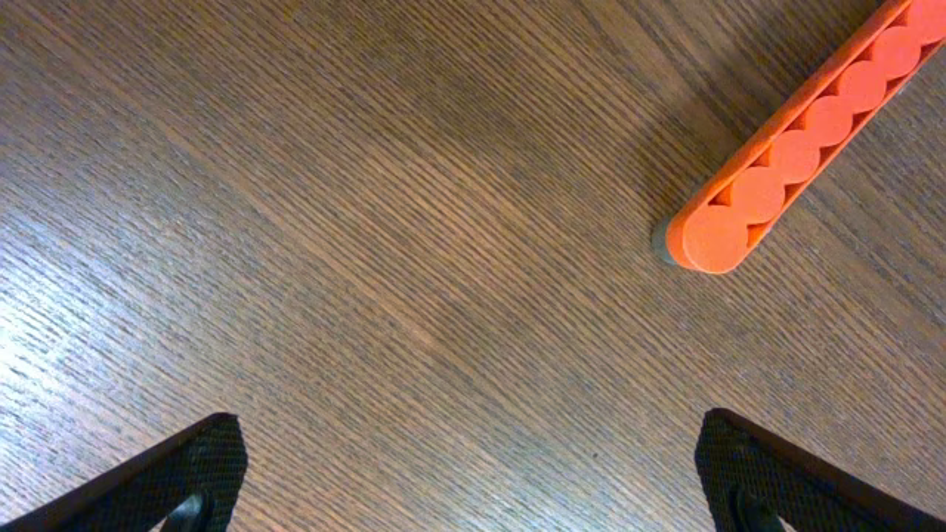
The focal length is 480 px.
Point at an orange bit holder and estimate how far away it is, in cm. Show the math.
Position in the image: (704, 241)
Endpoints: (782, 107), (832, 157)
Apparent size = √((832 - 782)² + (157 - 107)²) = 71 px
True size ≈ 1.9 cm
Depth = focal length × true size / apparent size = 480 × 1.9 / 71 = 12.8 cm
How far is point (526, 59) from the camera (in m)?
0.140
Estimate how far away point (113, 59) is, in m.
0.131
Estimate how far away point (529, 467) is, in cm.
15.0
